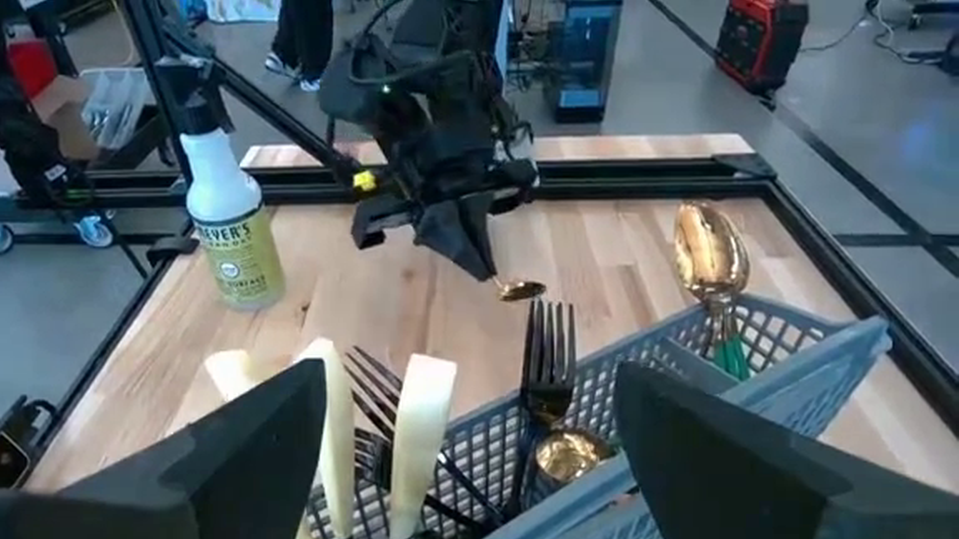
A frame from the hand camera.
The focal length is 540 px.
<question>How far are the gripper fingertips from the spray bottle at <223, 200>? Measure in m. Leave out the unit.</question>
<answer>0.434</answer>
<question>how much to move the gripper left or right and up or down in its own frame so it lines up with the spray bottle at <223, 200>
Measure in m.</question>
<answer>0.191 left; 0.040 down</answer>
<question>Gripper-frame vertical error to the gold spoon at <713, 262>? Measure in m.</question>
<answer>0.050 down</answer>
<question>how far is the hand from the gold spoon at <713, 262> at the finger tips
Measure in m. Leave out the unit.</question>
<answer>0.300</answer>
